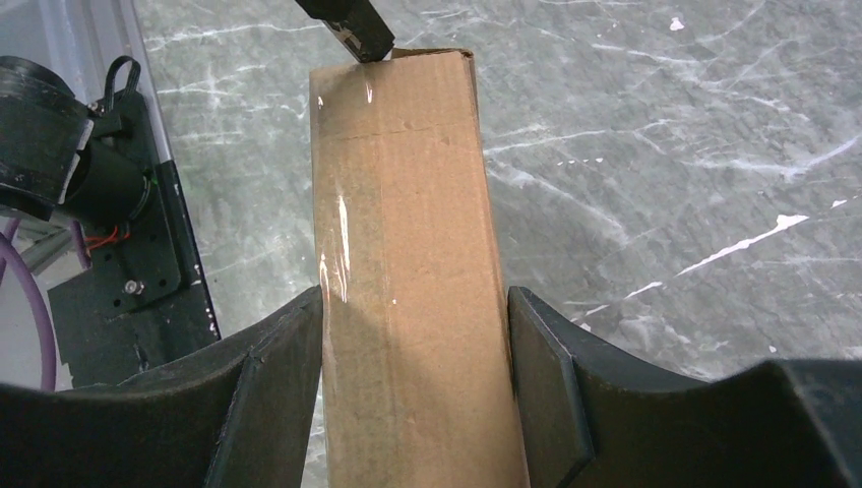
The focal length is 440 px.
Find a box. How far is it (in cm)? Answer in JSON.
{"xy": [423, 427], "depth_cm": 13.2}
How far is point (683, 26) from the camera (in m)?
0.356
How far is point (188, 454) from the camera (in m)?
0.065
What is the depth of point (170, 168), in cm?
37.9
